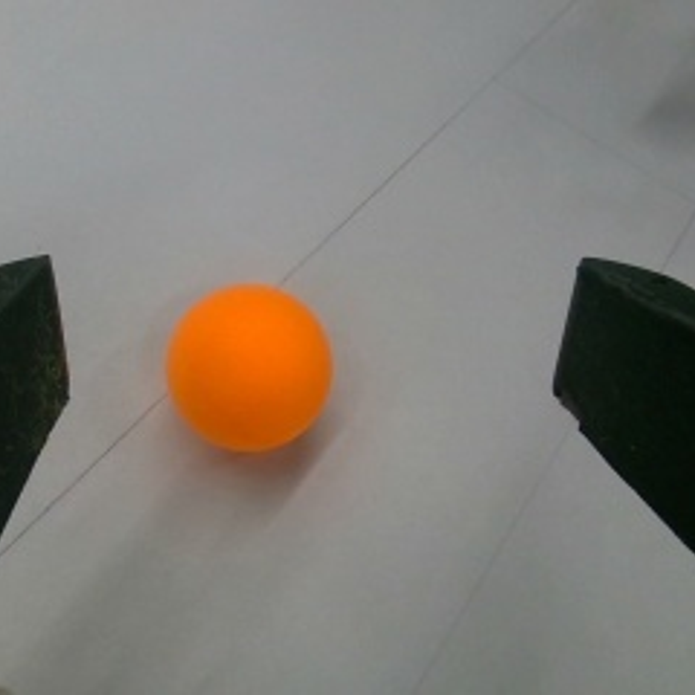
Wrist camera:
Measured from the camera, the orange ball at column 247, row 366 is 13.6 cm away.
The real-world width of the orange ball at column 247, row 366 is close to 3.8 cm.
